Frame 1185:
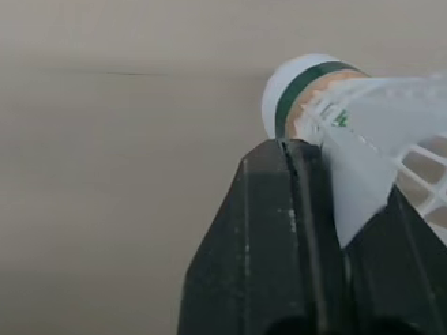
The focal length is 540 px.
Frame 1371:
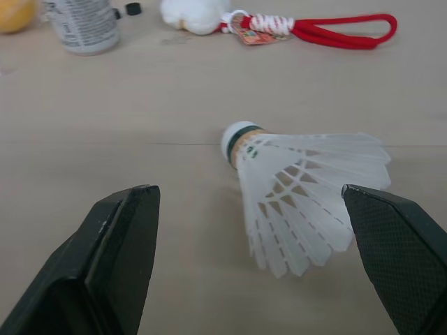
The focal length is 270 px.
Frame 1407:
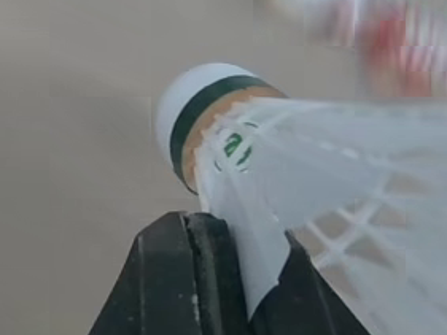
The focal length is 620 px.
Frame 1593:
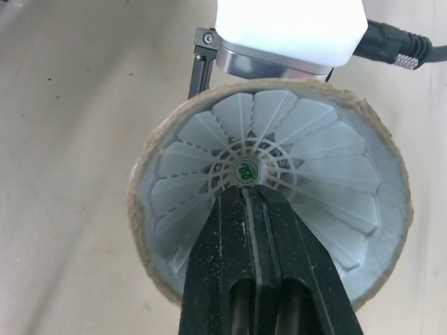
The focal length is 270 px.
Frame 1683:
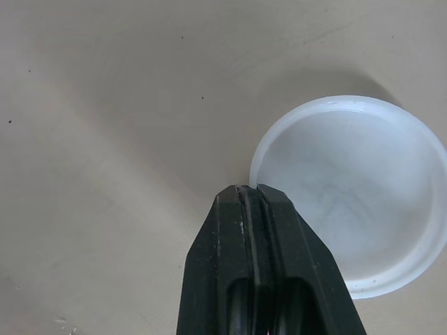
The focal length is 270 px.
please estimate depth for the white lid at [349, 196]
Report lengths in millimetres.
99
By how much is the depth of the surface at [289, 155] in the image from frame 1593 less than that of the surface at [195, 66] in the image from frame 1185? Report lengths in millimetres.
56
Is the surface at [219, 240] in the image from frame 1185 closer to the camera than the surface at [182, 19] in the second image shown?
Yes.
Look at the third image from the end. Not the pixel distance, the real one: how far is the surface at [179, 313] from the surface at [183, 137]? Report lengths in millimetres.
48
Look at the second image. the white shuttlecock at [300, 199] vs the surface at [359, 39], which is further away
surface at [359, 39]
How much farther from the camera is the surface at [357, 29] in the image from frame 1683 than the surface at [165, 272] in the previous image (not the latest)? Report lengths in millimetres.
20
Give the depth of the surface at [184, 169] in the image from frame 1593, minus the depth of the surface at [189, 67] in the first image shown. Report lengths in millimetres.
-70
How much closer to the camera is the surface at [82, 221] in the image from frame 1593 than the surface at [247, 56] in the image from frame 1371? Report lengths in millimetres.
56
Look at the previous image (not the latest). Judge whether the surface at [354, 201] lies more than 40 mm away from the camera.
Yes.
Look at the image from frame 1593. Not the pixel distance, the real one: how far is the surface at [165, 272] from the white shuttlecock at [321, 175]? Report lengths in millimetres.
64
